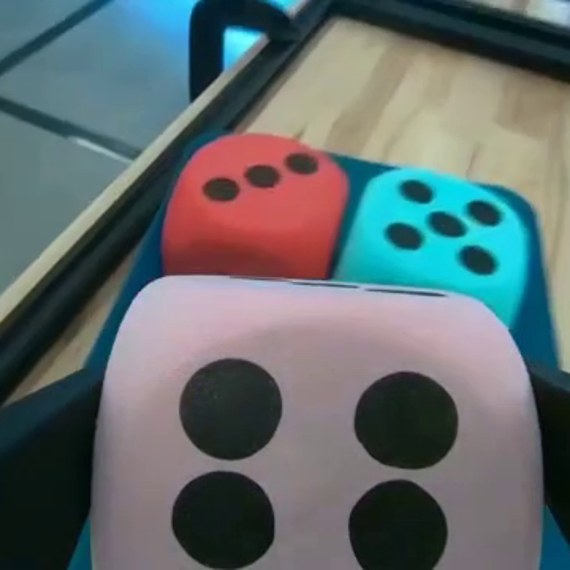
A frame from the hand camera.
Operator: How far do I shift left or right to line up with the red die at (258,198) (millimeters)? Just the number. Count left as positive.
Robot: 16
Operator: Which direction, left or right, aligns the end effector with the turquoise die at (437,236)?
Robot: right
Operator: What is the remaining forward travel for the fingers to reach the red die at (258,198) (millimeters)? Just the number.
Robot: 134
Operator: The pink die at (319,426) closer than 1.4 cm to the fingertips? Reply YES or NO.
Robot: NO
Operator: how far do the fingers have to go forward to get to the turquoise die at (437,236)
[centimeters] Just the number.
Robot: 12.4
